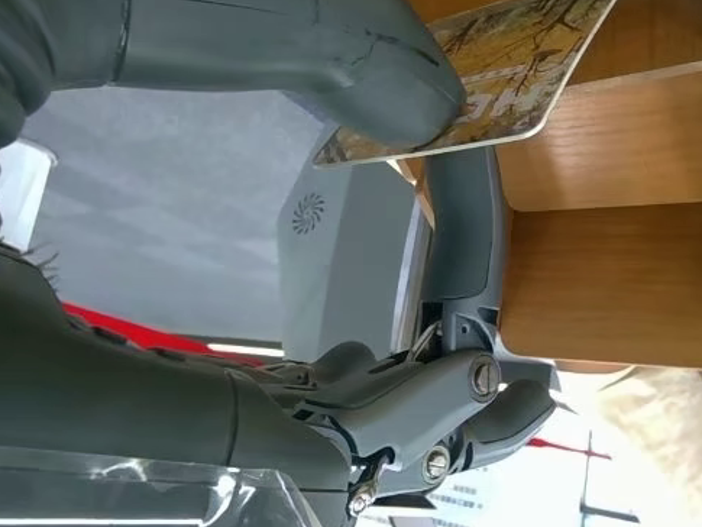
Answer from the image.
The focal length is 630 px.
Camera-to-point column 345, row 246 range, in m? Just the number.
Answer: 1.078
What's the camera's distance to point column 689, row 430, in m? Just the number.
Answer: 0.585
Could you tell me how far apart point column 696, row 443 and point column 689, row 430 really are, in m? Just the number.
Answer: 0.014
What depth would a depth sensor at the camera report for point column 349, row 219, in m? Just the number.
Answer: 1.083
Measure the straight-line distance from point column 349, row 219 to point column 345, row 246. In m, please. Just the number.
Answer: 0.048
